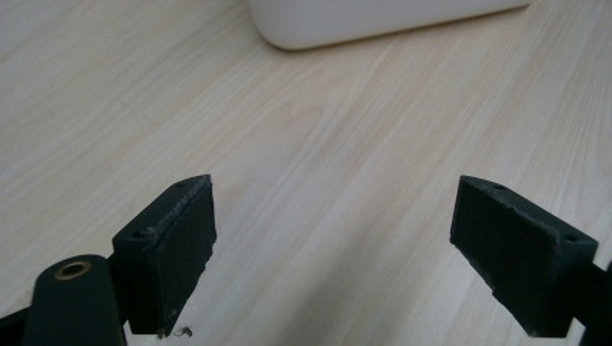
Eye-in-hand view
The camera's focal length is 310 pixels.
distance camera the surface at (563, 55) -> 23.1 centimeters, roughly.
The surface at (511, 188) and the surface at (539, 16): how much farther off is the second one? -> 6.9 centimeters, approximately.
In terms of depth, which comes first from the camera: the surface at (534, 87) or the surface at (396, 322)? -> Going with the surface at (396, 322).
quick check: the surface at (80, 77) or the surface at (152, 291) closer to cam? -> Should be the surface at (152, 291).
What is the direct line distance between the surface at (534, 87) and the surface at (539, 16)? -> approx 8.0 centimeters
